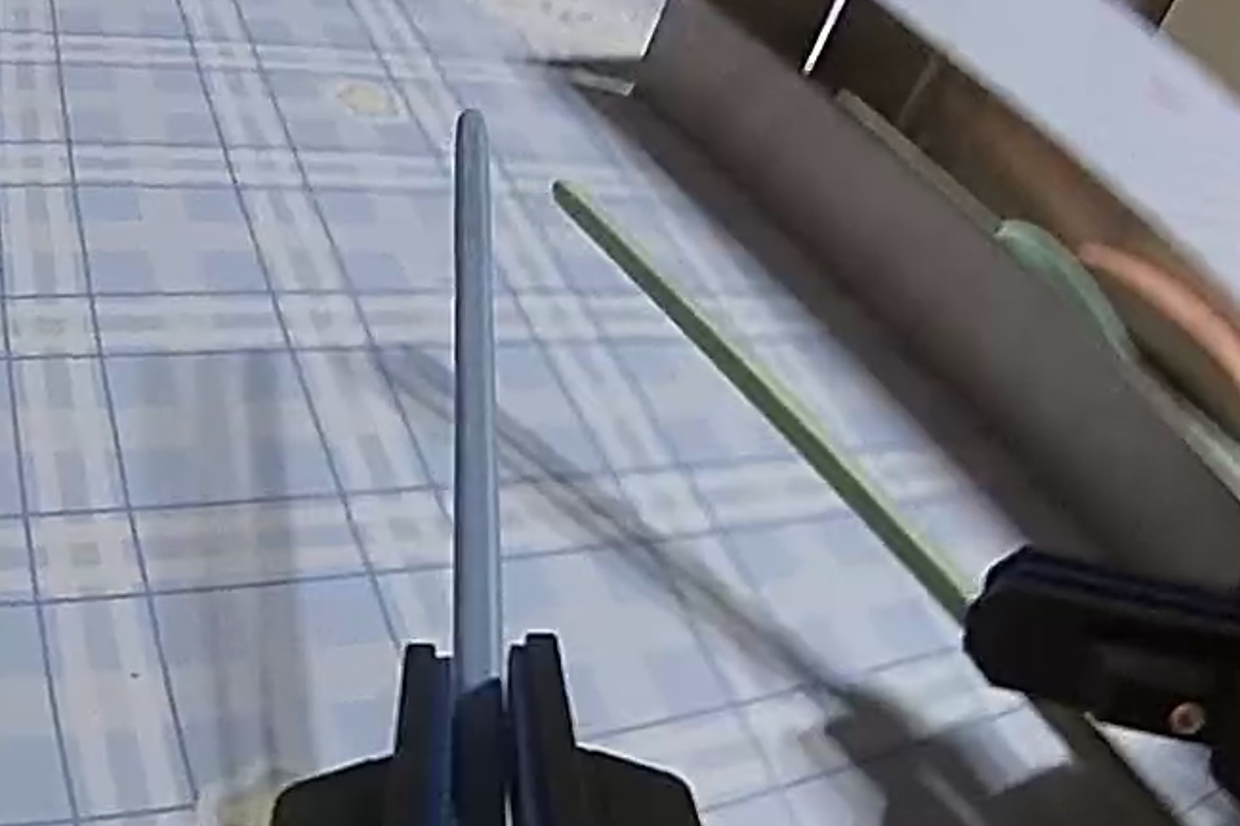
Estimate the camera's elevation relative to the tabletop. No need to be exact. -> It's 143mm up.
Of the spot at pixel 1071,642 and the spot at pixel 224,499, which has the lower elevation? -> The spot at pixel 224,499 is lower.
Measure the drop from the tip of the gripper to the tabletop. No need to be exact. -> The drop is 33mm.
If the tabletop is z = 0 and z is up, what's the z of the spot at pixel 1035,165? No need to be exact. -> Its height is 31mm.
